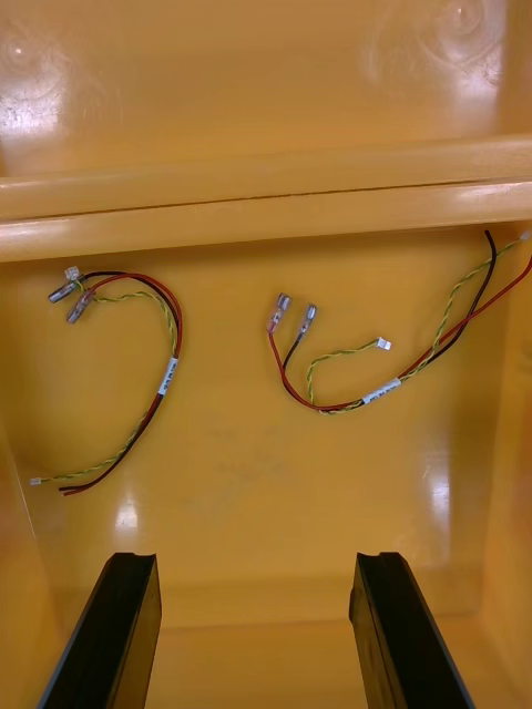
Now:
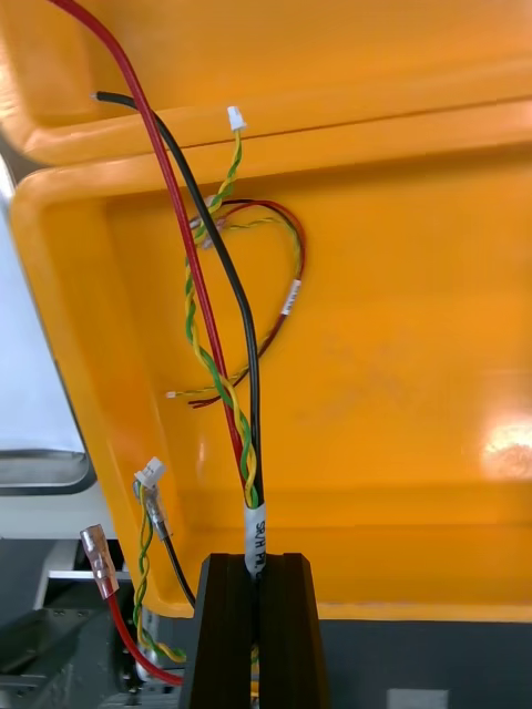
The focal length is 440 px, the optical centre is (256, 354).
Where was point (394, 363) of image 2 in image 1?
[282, 448]
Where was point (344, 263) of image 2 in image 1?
[223, 341]
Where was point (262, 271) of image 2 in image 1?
[135, 348]
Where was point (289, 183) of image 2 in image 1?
[162, 257]
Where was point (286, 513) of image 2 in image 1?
[174, 613]
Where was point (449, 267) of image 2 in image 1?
[333, 348]
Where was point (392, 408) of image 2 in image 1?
[284, 495]
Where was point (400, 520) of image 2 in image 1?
[300, 617]
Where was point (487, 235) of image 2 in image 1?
[369, 317]
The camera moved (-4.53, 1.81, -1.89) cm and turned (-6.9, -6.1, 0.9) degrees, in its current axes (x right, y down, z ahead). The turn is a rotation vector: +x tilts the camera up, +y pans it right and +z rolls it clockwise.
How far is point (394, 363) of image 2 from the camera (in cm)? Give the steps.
Match in image 1: (282, 448)
Lens distortion: small
Corrected for the turn = (282, 448) rotated by (6.9, 6.1, -0.9) degrees = (330, 394)
Disparity in x = 330 - 394 = -64 px
Pixels from centre = 330 - 256 = 74 px
Depth = (focal length * move right - pixels from centre * move ahead) / disparity = (440 * (-4.53) - 74 * (-1.89)) / (-64) = (-1993.2 - (-139.86)) / (-64) = -1853.34 / (-64) = 29.0 cm
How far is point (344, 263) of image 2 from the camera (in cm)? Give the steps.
Match in image 1: (223, 341)
Lens distortion: small
Corrected for the turn = (223, 341) rotated by (6.9, 6.1, -0.9) degrees = (269, 288)
Disparity in x = 269 - 344 = -75 px
Pixels from centre = 269 - 256 = 13 px
Depth = (focal length * move right - pixels from centre * move ahead) / disparity = (440 * (-4.53) - 13 * (-1.89)) / (-75) = (-1993.2 - (-24.57)) / (-75) = -1968.63 / (-75) = 26.2 cm
